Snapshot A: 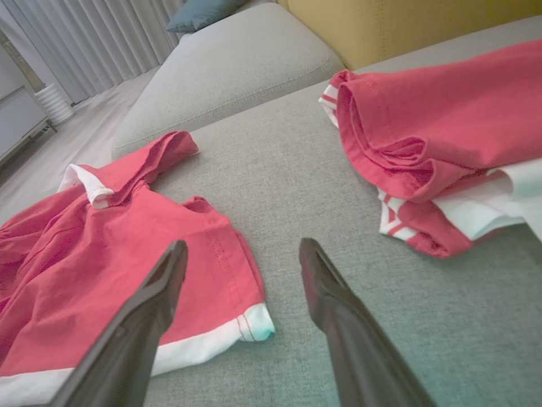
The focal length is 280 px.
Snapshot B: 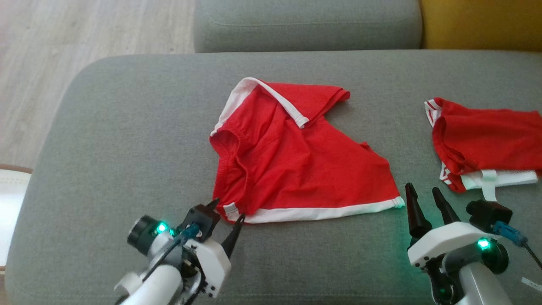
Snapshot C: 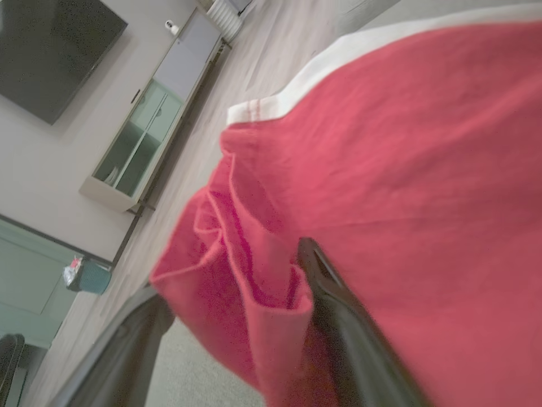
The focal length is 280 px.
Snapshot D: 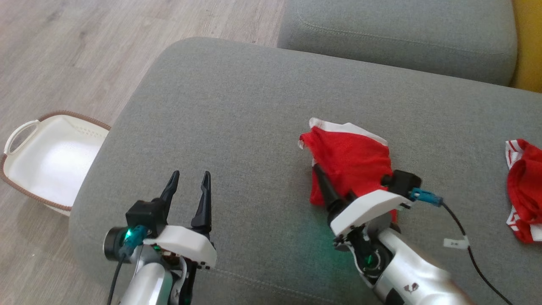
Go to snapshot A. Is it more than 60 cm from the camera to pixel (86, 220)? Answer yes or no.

No

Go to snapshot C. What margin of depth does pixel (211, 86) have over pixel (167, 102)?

Roughly 48.9 cm.

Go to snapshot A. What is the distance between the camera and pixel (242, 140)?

Pixel (242, 140) sits about 30.6 cm away.

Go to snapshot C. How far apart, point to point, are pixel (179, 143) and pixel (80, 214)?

~103.0 cm

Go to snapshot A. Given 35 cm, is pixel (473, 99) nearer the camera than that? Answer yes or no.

Yes

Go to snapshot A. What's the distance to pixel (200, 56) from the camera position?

I'd estimate 82.5 cm.

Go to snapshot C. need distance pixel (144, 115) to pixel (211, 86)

Roughly 88.1 cm in a straight line.

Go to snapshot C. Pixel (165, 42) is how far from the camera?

The depth is 272.8 cm.

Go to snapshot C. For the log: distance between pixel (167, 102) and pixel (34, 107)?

approx 94.8 cm

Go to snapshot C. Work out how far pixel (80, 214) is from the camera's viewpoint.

Approximately 191.7 cm.

